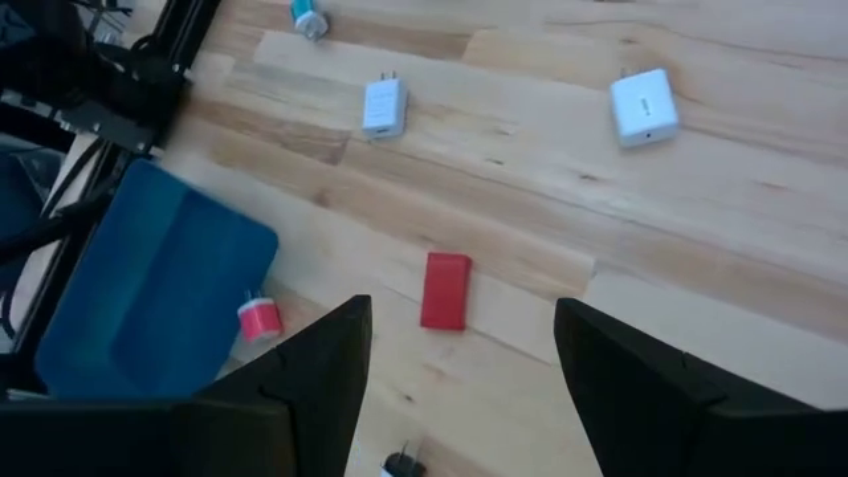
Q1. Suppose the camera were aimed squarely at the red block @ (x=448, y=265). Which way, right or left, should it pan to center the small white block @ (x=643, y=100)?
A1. Right

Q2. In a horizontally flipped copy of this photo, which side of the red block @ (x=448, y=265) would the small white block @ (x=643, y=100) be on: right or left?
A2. Left

